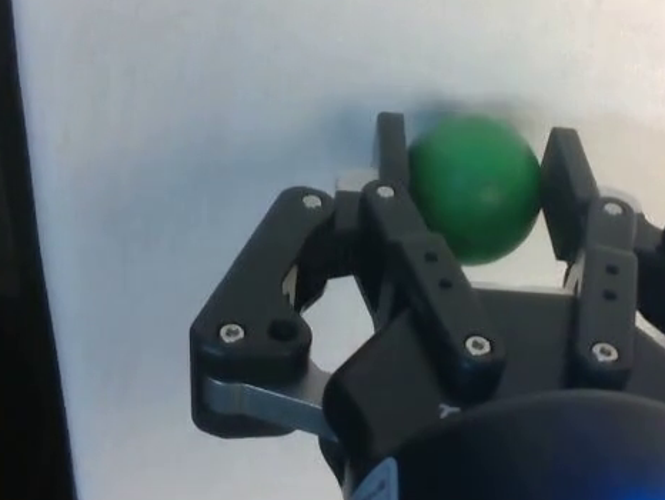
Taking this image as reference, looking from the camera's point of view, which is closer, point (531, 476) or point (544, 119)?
point (531, 476)

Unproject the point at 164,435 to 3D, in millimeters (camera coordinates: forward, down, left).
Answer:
(391, 83, 75)

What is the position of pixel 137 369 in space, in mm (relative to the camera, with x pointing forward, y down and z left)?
(364, 50, 81)

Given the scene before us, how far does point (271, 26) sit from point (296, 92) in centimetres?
2.2

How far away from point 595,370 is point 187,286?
8.69 inches

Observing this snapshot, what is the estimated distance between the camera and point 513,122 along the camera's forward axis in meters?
0.275

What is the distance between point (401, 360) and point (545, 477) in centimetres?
4.1

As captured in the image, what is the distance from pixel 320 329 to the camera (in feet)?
1.116

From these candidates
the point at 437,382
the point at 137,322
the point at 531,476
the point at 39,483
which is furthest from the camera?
the point at 39,483

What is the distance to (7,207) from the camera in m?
1.296

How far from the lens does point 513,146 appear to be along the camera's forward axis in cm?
25.3

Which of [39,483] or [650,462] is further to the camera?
[39,483]

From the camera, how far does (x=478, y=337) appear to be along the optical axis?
14.1 cm

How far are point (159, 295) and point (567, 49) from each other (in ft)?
0.574

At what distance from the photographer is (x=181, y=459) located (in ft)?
1.313

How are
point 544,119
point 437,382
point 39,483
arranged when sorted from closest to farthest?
point 437,382 < point 544,119 < point 39,483

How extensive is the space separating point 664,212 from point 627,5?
0.077 m

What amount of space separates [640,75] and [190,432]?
0.791ft

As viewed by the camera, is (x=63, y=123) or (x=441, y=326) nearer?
(x=441, y=326)

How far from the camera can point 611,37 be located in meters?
0.255

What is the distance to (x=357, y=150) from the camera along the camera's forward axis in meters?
0.287

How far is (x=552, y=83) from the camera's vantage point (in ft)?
0.873

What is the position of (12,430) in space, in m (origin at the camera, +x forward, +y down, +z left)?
(1.335, 0.274, 0.483)
